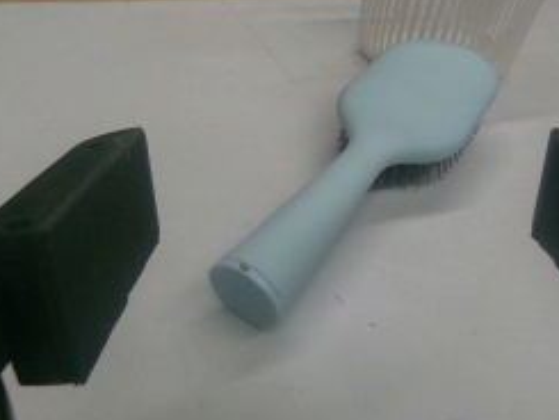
> From where this photo was taken, how far away is the brush at 375,144 in millimeters?
around 229 mm
> Camera distance of the surface at 126,364 in millimeters?
around 173 mm
> Can you tell if the surface at 268,167 is more than 640 mm away from the camera?
no
> Could you check which is nearer to the camera, the surface at 233,65 or the surface at 256,268?
the surface at 256,268
> Camera-to-surface at 179,142 range in millimeters?
around 269 mm
